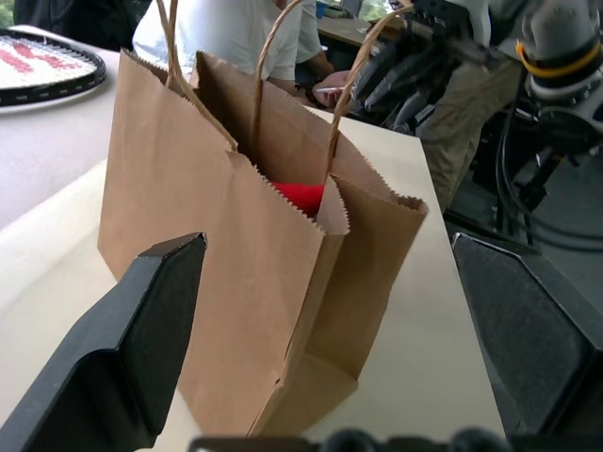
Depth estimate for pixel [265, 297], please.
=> 145 mm
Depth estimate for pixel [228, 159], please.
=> 156 mm
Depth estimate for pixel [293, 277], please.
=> 132 mm
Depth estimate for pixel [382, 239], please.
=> 148 mm
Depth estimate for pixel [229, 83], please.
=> 227 mm
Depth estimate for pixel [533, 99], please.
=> 348 mm
